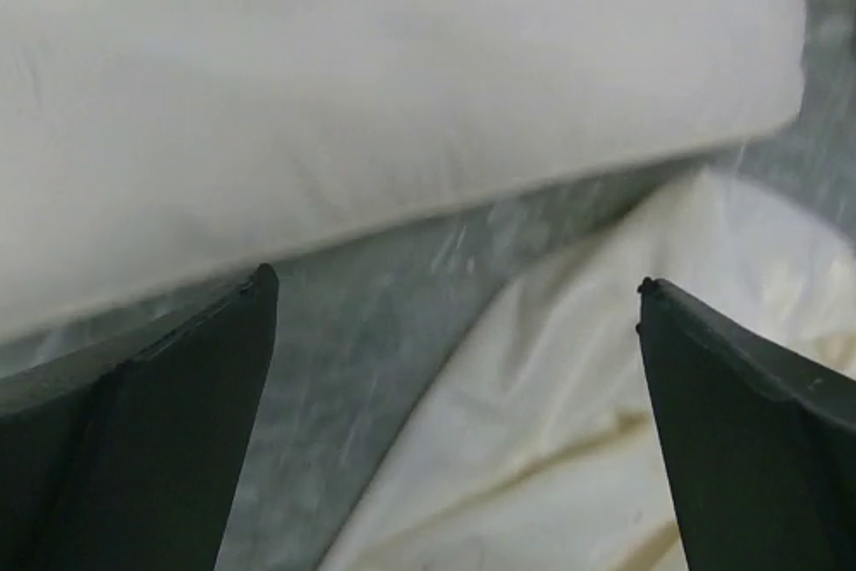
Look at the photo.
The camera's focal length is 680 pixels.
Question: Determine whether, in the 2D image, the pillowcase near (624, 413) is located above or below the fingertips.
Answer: below

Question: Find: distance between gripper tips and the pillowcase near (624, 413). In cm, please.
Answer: 24.5

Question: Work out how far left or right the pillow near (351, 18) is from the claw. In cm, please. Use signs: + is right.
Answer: -4.0

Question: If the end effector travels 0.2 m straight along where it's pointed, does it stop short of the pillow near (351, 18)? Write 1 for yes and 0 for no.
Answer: 0

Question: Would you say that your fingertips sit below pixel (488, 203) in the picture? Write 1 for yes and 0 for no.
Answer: 1

